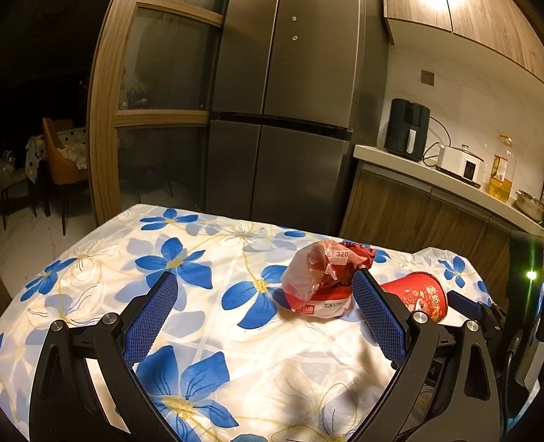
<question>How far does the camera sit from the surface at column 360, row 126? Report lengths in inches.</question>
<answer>29.7 in.</answer>
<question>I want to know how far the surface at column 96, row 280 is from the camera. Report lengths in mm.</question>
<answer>177 mm.</answer>
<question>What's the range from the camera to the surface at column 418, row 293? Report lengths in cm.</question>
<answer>17.7 cm.</answer>
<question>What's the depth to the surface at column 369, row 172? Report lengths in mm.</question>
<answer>766 mm.</answer>
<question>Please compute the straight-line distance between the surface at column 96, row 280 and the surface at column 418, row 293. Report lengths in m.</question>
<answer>0.345 m.</answer>
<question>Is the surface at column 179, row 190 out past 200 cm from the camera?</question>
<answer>No.</answer>
